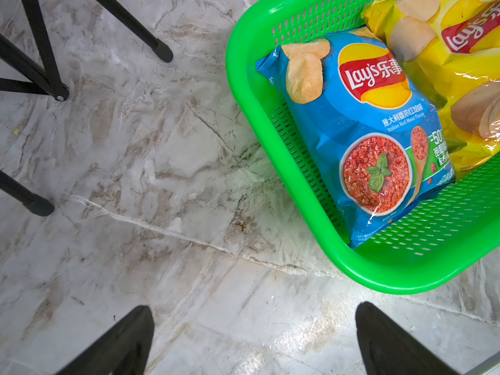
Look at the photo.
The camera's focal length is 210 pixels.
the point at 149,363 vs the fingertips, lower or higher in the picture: lower
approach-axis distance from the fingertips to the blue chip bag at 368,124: 13.1cm
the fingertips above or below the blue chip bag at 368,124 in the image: below
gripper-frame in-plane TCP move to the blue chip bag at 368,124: right 10.2cm; up 5.5cm
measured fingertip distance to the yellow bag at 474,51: 29.2cm
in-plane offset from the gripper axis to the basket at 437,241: right 15.4cm; down 2.5cm
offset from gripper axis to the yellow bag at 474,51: right 20.9cm; up 11.1cm
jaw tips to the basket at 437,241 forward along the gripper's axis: 7.8cm
